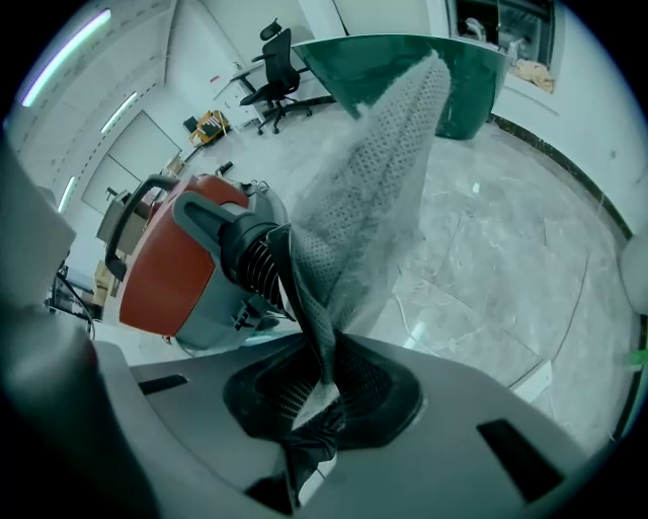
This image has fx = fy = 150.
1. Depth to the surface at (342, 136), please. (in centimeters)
84.1 centimeters
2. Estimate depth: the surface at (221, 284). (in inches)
4.9 inches
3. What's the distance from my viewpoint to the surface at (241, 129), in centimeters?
202.8 centimeters
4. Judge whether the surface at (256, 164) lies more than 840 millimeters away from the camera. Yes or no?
yes
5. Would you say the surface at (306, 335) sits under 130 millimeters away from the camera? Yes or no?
yes
